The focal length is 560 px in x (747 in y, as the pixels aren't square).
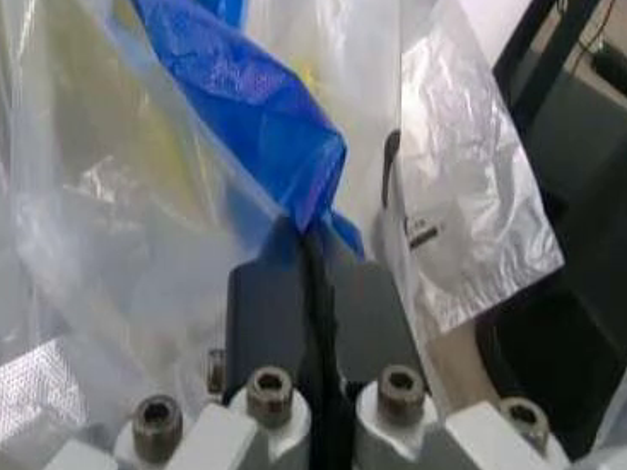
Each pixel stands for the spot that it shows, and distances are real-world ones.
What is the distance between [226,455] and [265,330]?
3.1cm

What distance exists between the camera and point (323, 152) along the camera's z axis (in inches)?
5.36

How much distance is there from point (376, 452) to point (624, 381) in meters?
0.714

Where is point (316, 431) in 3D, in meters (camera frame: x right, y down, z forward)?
(0.000, 0.026, 0.097)

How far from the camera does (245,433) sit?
2.96 inches

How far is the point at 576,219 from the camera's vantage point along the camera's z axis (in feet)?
2.541

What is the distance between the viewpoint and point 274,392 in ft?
0.288

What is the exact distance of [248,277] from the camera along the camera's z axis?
11.4 centimetres

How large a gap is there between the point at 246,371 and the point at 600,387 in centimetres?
73.4

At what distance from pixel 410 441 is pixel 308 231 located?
0.056m

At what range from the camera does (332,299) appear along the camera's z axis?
11.1 centimetres

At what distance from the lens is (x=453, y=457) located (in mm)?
76

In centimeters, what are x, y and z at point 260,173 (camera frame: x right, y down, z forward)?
(-1.3, -1.2, 13.9)

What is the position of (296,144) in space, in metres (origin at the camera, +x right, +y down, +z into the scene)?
(-0.004, -0.017, 0.136)

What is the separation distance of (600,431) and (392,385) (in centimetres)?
72.2

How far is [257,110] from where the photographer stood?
5.36 inches

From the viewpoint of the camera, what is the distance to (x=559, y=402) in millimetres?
763
